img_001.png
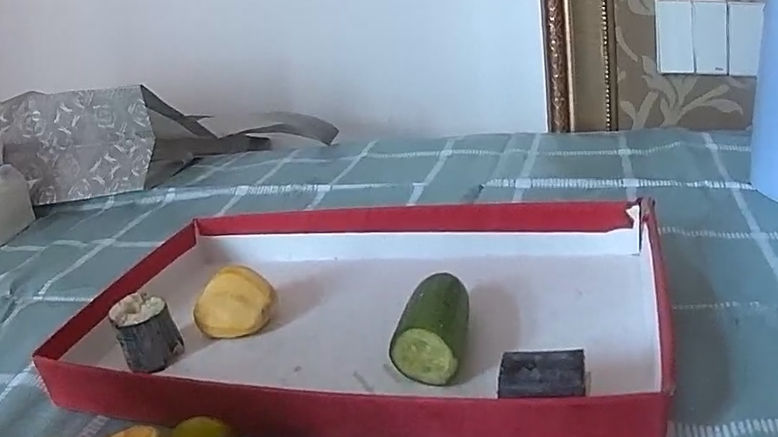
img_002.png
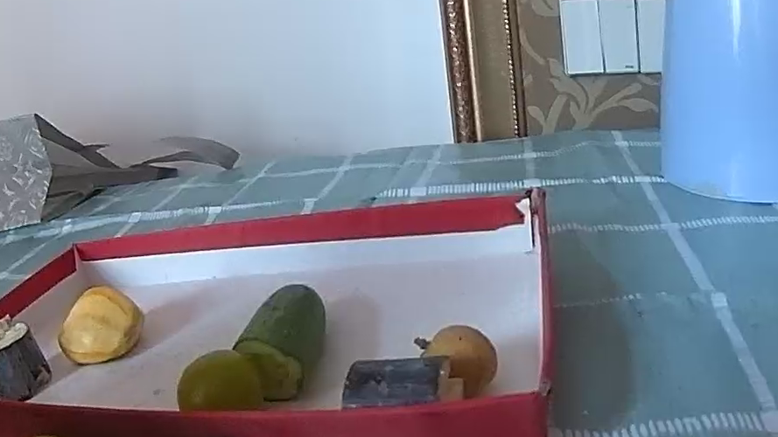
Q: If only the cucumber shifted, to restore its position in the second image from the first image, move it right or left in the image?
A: left
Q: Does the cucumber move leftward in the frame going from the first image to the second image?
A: yes
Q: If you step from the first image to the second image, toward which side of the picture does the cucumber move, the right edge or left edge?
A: left edge
